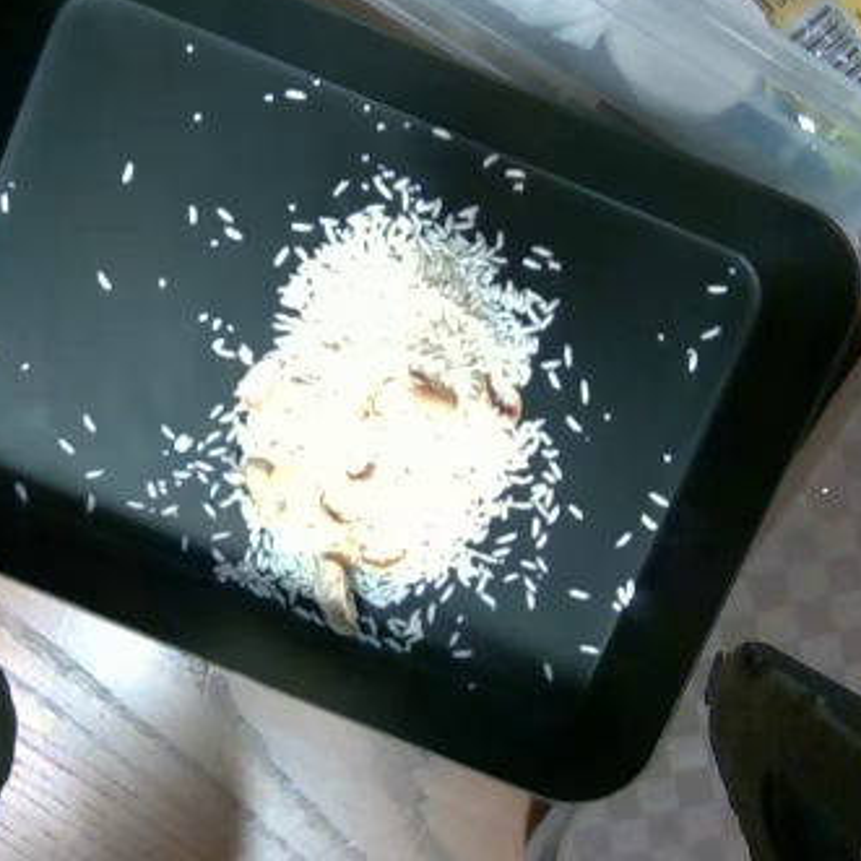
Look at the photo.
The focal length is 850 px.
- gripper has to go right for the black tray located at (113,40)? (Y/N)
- N
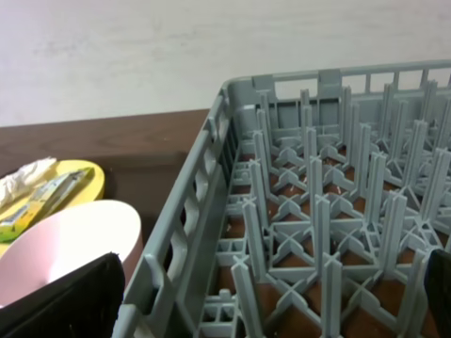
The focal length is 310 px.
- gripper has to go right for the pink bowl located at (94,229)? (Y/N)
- N
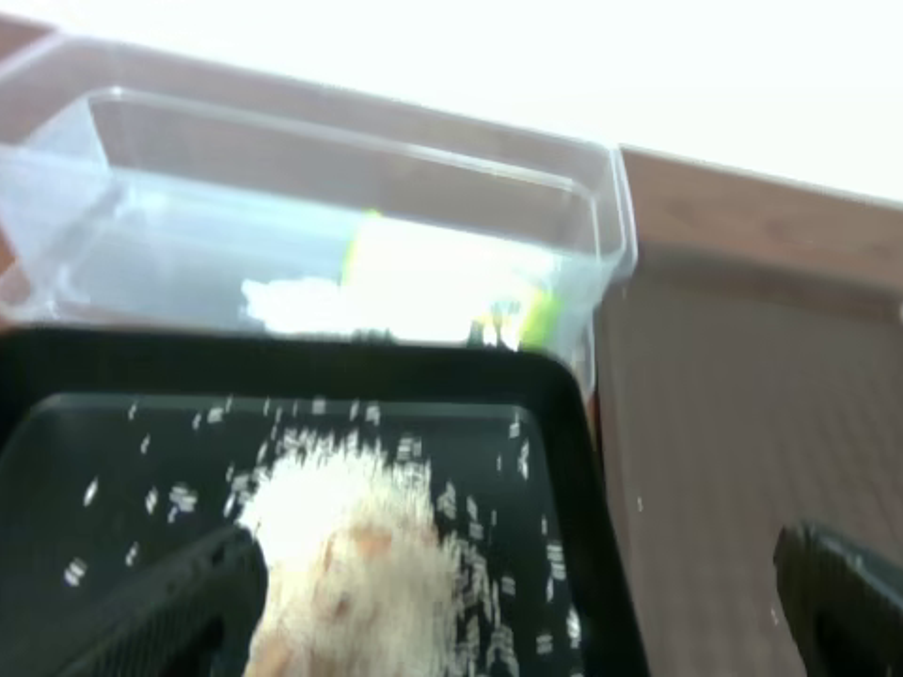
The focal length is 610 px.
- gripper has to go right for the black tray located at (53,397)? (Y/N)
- N
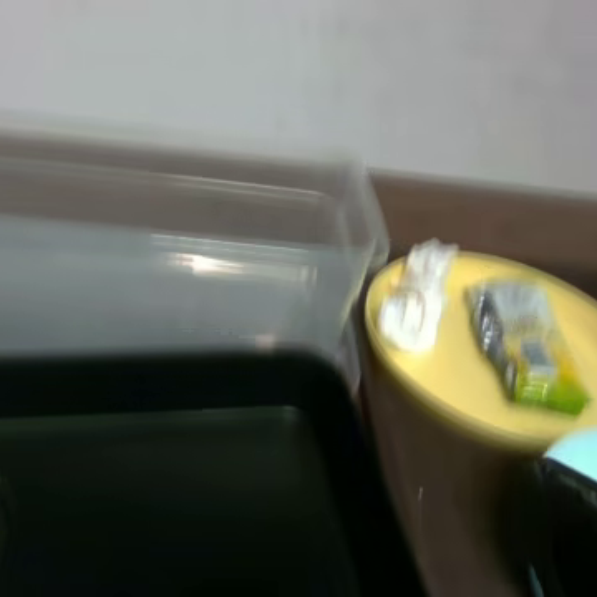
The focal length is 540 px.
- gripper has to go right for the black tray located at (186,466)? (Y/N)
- N
